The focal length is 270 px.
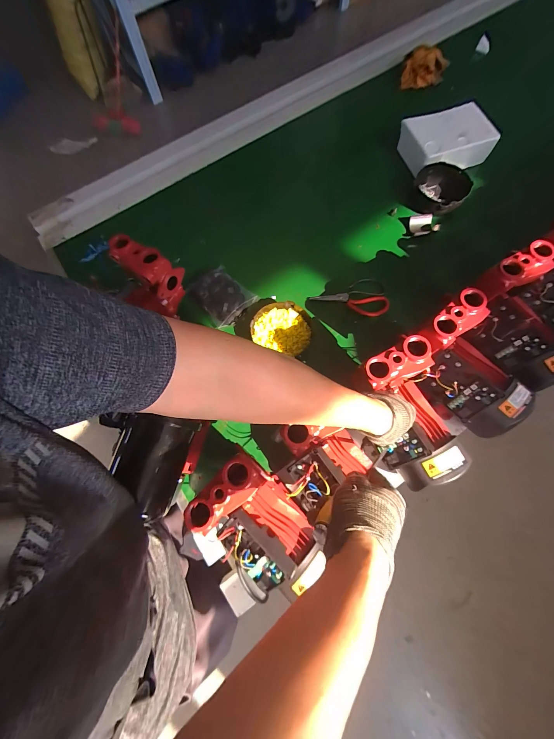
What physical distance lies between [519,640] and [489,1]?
213.4 centimetres

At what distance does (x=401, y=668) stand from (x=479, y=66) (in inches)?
81.92

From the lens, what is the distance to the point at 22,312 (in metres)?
0.17

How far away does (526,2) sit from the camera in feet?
2.64

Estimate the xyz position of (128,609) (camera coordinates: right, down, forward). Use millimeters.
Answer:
(-139, 225, 257)

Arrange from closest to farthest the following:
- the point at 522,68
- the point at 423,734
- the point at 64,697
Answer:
the point at 64,697 < the point at 522,68 < the point at 423,734

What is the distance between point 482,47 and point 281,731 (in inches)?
60.44

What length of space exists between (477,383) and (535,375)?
0.424 ft

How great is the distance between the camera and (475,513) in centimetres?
112.5

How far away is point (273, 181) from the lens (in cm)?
97.8

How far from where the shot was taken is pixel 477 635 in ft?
3.46

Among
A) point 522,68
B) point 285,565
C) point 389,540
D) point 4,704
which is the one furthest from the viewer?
point 522,68

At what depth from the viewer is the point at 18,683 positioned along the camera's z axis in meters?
0.16

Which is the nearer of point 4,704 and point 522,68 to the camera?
point 4,704

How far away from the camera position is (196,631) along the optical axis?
44.6 cm

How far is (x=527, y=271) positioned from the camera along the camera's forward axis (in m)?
0.47

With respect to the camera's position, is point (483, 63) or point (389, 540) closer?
point (389, 540)

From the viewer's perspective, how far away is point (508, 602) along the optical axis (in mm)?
1077

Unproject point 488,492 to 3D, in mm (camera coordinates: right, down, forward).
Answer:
(891, 518, 1157)

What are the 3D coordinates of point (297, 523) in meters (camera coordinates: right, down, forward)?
(0.035, 0.261, 0.465)

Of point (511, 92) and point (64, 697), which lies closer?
point (64, 697)

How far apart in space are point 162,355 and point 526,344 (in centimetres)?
62.9

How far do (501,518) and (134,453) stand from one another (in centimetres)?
142.5
